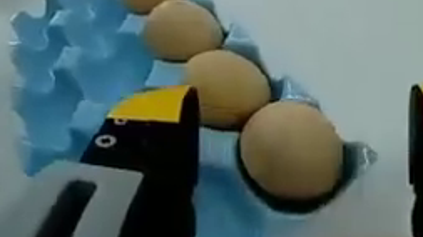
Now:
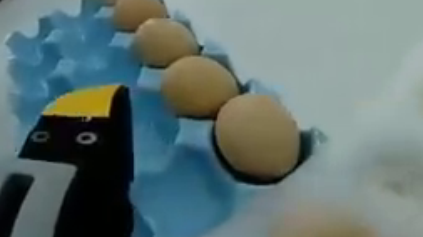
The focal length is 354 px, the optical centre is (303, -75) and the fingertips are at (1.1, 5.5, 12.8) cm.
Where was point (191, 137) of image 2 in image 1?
[214, 153]
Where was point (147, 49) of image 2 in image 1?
[161, 38]
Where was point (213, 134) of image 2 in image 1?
[238, 150]
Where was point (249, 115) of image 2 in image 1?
[283, 131]
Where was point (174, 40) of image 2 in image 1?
[193, 28]
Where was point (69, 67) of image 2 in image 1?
[74, 56]
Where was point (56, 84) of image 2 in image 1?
[59, 75]
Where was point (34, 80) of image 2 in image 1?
[39, 70]
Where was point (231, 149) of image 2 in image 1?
[260, 168]
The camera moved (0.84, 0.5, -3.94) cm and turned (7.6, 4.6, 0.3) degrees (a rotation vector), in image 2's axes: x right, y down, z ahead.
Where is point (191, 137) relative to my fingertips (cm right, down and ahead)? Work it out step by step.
In image 1: (214, 153)
Lens distortion: significant, but it mostly cancels in the depth
With the camera's turn undone = (214, 153) rotated by (-7.6, -4.6, -0.3) degrees = (173, 234)
Shift in y = 234 - 137 = 97 px
Pixels from centre = 234 - (-75) = 309 px
Depth = (focal length · move down - pixels from centre · move ahead) / shift = (354 · 0.5 - 309 · (-3.94)) / 97 = (177 - (-1217.46)) / 97 = 1394.46 / 97 = 14.4 cm
Right of the camera ≈ -5.5 cm
Down from the camera ≈ 10.4 cm
From the fingertips = (right, down, depth) - fingertips = (-5.5, 10.4, 14.4) - (1.1, 5.5, 12.8) = (-6.6, 4.9, 1.6) cm
Between the fingers? no
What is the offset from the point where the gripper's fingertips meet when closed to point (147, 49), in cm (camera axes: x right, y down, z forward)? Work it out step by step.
In image 1: (161, 38)
Lens distortion: too large to triangulate
Depth ≈ 18.9 cm
Right of the camera ≈ -9.4 cm
Down from the camera ≈ 7.5 cm
From the fingertips = (right, down, depth) - fingertips = (-9.4, 7.5, 18.9) - (1.1, 5.5, 12.8) = (-10.5, 2.0, 6.1) cm
Between the fingers? no
